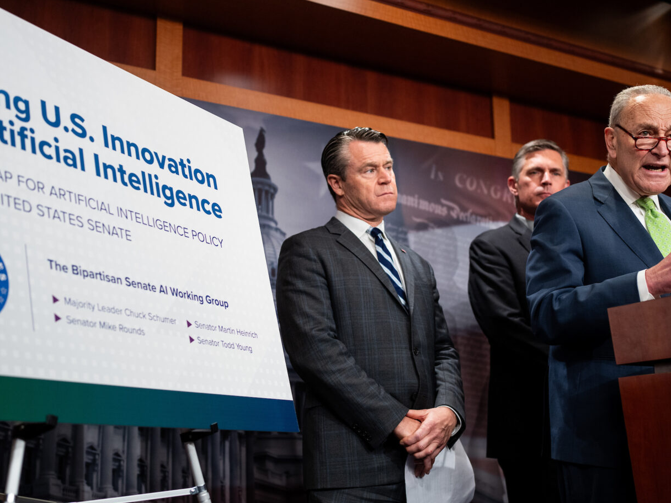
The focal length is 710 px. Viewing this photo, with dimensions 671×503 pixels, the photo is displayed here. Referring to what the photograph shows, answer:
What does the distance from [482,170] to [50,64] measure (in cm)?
272

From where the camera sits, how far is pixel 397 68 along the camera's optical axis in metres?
3.84

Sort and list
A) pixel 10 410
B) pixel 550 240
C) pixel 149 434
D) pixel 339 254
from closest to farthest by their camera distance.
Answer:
pixel 10 410 → pixel 550 240 → pixel 339 254 → pixel 149 434

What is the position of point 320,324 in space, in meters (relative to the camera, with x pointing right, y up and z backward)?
(-0.04, -0.21, -2.08)

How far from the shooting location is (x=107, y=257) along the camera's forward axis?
57.7 inches

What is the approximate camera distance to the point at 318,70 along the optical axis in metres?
3.65

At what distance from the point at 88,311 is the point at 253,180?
183 centimetres

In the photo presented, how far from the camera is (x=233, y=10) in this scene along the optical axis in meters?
3.26

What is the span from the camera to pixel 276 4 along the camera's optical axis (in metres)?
3.24

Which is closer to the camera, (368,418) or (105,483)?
(368,418)

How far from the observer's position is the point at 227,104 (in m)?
3.20

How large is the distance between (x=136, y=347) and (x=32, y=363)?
231 mm

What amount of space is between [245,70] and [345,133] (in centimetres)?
108

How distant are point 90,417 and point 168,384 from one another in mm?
197

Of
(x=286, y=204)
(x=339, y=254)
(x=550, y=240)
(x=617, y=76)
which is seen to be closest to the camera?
(x=550, y=240)

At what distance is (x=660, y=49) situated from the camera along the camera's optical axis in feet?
14.2

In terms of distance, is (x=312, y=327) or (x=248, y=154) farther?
(x=248, y=154)

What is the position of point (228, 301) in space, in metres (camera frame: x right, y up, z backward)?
(-0.26, -0.12, -1.73)

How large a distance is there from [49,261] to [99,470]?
4.74 feet

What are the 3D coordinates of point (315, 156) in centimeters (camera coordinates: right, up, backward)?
(-9, 44, -331)

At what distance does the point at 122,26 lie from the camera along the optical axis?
320cm

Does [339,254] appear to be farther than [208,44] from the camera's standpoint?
No

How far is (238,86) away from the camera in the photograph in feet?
11.1
